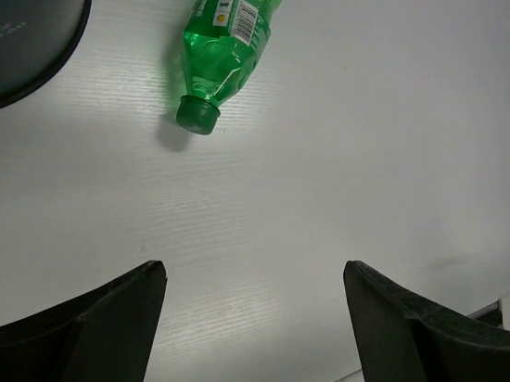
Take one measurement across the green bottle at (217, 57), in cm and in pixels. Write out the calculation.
Physical size ≈ 5.6 cm
Edge pixels: (182, 41), (250, 73)
Size in pixels = √((250 - 182)² + (73 - 41)²) = 75 px
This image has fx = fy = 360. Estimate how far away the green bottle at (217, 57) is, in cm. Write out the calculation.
Distance = focal length × physical size / size in pixels = 360 × 5.6 / 75 = 26.9 cm
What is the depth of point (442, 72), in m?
0.49
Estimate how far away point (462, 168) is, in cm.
52.1
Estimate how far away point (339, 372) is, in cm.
41.1
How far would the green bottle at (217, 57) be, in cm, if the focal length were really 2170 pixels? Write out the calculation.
Distance = focal length × physical size / size in pixels = 2170 × 5.6 / 75 = 162.0 cm
